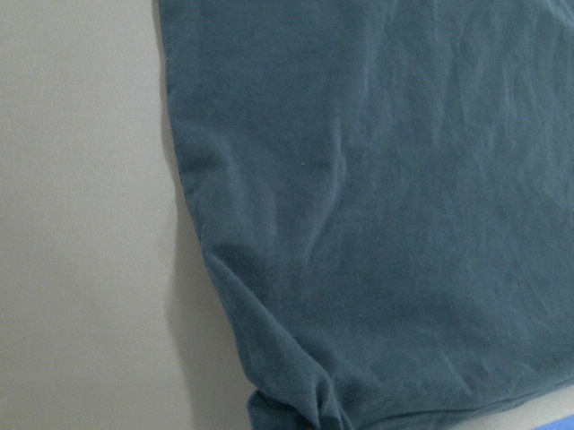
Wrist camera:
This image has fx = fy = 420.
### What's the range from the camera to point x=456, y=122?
Looks like 266 millimetres.

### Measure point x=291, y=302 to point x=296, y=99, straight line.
Roughly 108 millimetres in a straight line.

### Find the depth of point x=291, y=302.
Approximately 202 millimetres.

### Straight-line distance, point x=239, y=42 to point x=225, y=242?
They're about 109 millimetres apart.

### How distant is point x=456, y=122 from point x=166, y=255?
roughly 197 millimetres

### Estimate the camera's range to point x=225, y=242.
The camera is 196 millimetres from point x=225, y=242.

